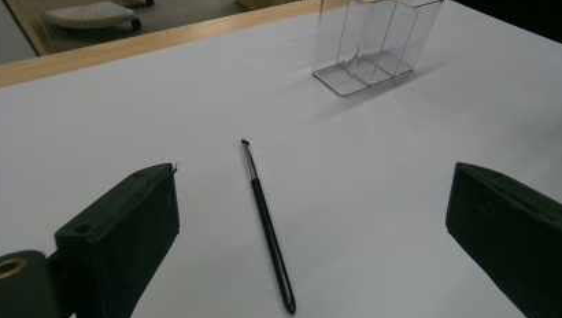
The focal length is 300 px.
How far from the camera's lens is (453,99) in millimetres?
337

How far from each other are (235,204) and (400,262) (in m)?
0.13

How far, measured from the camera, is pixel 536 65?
0.40 m

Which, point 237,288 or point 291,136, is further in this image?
point 291,136

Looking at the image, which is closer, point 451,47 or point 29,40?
point 451,47

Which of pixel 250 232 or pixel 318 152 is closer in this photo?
pixel 250 232

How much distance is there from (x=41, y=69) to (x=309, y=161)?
0.36 metres

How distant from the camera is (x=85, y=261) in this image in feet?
0.19

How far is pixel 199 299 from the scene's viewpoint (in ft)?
0.60

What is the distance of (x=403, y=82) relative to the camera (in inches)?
13.95

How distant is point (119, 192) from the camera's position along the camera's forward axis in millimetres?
75

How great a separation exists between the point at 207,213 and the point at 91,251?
0.17 m

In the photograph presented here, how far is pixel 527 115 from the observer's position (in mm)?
322

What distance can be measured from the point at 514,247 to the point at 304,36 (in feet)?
1.33

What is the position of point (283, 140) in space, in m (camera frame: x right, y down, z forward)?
(0.002, -0.017, 0.280)

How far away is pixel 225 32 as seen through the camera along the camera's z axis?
1.501 feet

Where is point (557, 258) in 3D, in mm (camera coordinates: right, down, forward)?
(57, 21, 61)

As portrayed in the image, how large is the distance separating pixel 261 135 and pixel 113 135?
0.14 meters

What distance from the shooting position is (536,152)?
11.17 inches

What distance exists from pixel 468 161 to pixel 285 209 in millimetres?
178

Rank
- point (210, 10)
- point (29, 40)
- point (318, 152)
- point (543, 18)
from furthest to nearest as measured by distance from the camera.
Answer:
1. point (210, 10)
2. point (29, 40)
3. point (543, 18)
4. point (318, 152)

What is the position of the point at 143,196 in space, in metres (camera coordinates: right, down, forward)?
(-0.034, 0.009, 0.074)

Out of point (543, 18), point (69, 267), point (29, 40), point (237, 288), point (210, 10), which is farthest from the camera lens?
point (210, 10)
